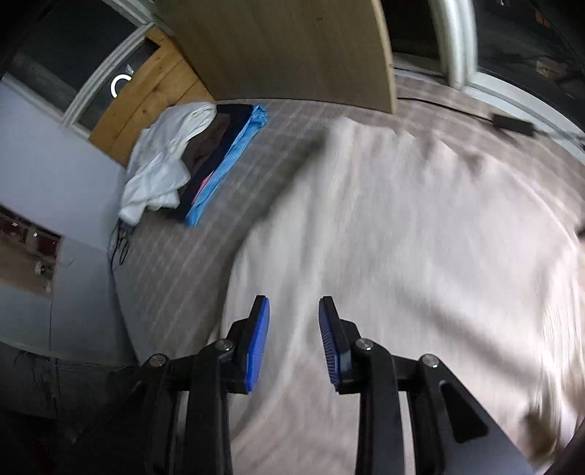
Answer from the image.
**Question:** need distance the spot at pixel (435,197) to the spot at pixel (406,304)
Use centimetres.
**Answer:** Roughly 11.3 centimeters.

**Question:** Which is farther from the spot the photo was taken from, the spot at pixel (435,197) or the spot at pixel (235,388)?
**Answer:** The spot at pixel (435,197).

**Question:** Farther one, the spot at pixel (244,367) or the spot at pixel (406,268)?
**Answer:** The spot at pixel (406,268).

